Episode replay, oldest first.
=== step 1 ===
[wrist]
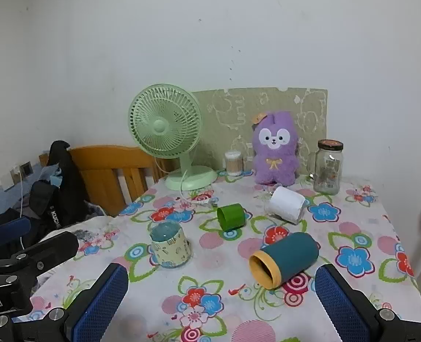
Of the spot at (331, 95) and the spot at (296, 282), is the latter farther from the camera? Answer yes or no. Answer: No
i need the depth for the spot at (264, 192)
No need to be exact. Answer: 63 cm
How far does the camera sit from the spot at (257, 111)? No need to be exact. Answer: 71 cm
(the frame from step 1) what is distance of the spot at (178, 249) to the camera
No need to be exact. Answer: 38 cm
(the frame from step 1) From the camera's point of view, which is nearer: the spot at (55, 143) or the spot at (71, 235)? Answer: The spot at (71, 235)
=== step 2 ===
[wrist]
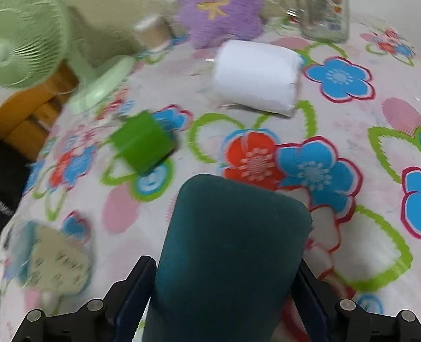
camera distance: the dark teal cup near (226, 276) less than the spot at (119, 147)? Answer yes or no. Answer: Yes
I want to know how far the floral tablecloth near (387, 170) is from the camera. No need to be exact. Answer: 14 cm
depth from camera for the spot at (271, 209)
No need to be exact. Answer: 8 cm
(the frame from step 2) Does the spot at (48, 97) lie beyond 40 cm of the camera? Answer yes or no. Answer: Yes
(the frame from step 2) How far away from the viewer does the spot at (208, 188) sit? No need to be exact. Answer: 9 cm
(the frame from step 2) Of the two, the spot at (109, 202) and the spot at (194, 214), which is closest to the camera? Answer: The spot at (194, 214)
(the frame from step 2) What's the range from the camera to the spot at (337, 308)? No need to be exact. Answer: 6 cm
